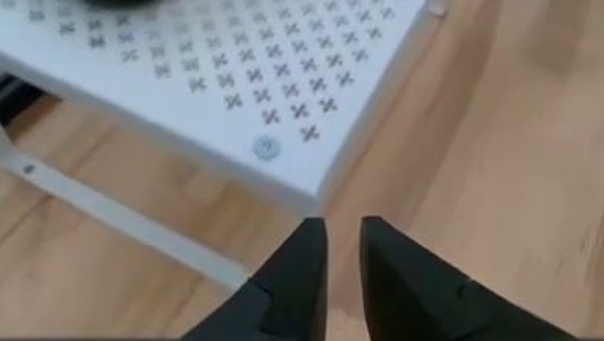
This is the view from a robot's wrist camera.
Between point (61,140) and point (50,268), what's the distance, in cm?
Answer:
Roughly 9.4 centimeters
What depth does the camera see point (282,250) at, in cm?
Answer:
Roughly 8.7 centimeters
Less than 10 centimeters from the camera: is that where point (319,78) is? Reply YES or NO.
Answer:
NO
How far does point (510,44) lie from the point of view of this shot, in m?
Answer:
Roughly 0.439 meters
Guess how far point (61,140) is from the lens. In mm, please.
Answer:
Roughly 339 millimeters
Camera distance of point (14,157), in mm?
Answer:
Roughly 325 millimeters
